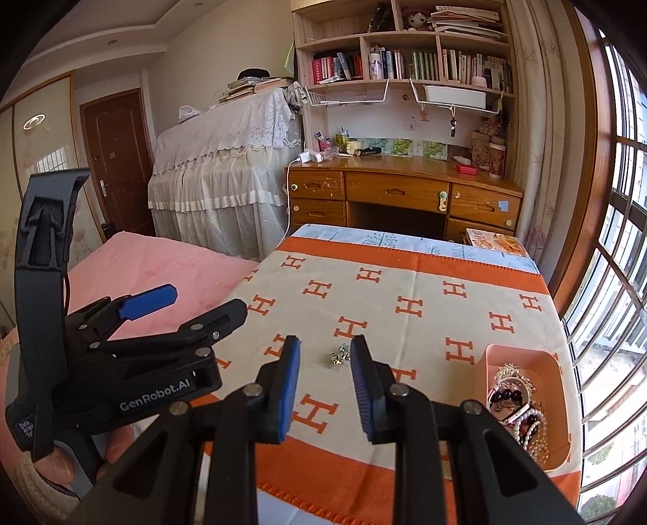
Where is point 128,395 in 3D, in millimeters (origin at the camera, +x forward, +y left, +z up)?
(67, 78, -46)

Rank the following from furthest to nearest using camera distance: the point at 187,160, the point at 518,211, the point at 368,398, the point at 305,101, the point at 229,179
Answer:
the point at 187,160, the point at 229,179, the point at 305,101, the point at 518,211, the point at 368,398

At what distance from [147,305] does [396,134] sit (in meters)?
1.588

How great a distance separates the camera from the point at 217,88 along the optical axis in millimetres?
1498

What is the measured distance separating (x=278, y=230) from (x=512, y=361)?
1340mm

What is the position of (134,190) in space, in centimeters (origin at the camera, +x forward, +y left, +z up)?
(229.9, 240.1, 111.0)

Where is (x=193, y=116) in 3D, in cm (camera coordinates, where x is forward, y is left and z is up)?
(145.7, 104.0, 128.9)

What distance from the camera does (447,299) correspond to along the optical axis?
0.406 metres

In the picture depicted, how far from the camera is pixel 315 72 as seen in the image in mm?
1127

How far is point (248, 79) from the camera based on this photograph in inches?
45.09

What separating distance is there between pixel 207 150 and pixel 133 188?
6.147 feet

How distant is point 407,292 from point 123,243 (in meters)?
1.644

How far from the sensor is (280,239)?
4.750 ft

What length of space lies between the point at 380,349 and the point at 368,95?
1428mm

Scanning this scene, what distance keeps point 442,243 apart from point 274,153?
1098mm

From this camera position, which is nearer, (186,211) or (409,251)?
(409,251)

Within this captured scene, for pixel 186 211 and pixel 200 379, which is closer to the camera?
pixel 200 379

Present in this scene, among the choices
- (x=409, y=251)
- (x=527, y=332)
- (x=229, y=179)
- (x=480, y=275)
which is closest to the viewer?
(x=527, y=332)

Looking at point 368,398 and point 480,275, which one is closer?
point 368,398

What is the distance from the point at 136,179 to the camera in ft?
7.492

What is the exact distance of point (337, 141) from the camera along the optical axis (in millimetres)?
1420

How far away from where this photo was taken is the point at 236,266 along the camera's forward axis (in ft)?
2.675

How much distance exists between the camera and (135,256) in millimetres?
993
